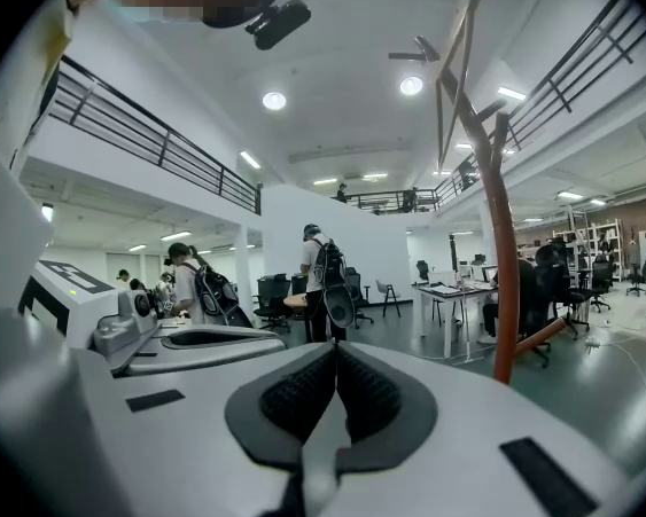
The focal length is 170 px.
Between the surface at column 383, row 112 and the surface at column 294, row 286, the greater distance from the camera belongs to the surface at column 383, row 112.
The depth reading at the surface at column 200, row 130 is 2.92 m.
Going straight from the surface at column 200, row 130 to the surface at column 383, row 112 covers 5.15 m.
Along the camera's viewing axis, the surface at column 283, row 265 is 4.63 m out.
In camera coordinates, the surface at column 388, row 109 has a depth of 4.13 m.
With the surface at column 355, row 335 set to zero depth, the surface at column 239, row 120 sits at 1.03 m.
